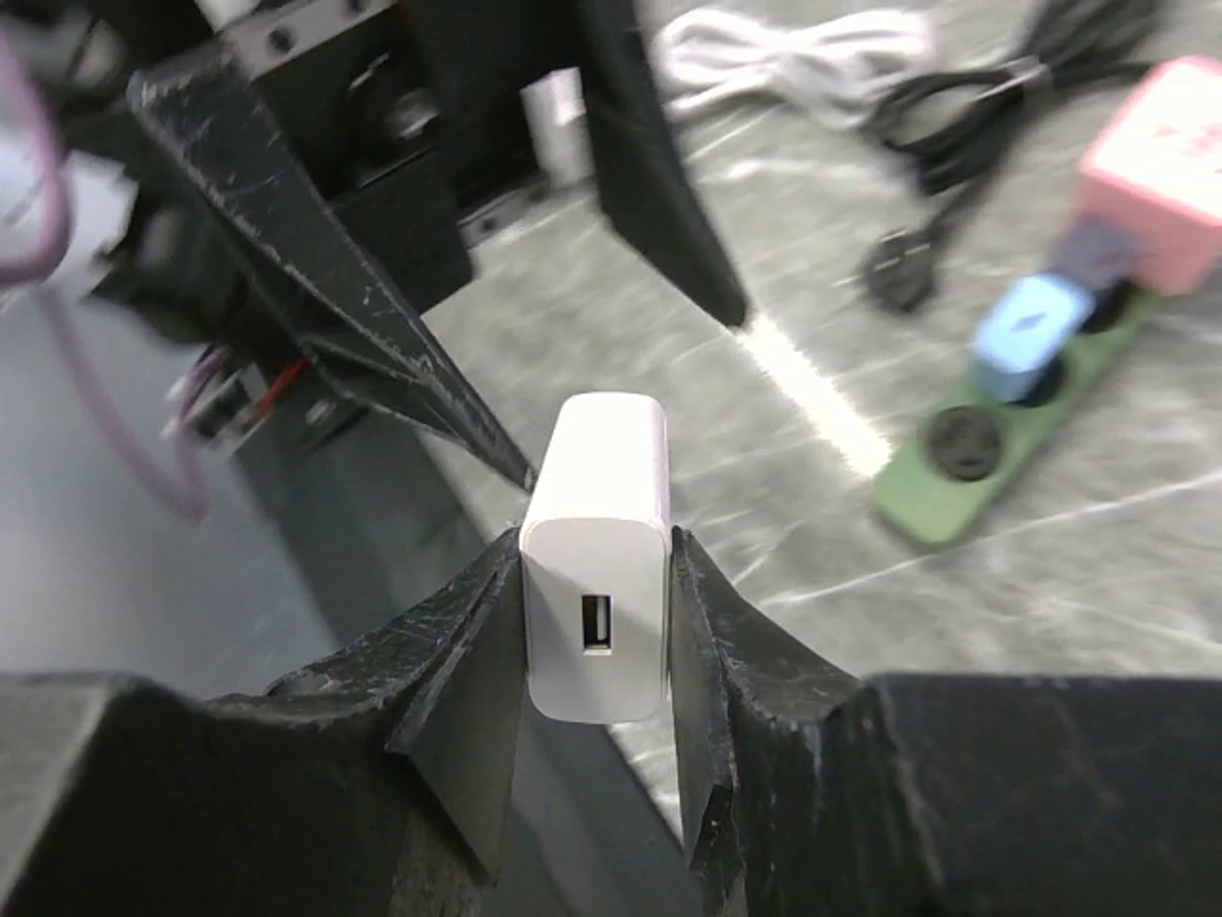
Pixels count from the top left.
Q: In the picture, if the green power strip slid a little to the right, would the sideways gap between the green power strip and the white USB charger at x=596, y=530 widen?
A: Yes
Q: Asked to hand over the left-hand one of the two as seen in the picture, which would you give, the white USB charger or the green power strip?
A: The white USB charger
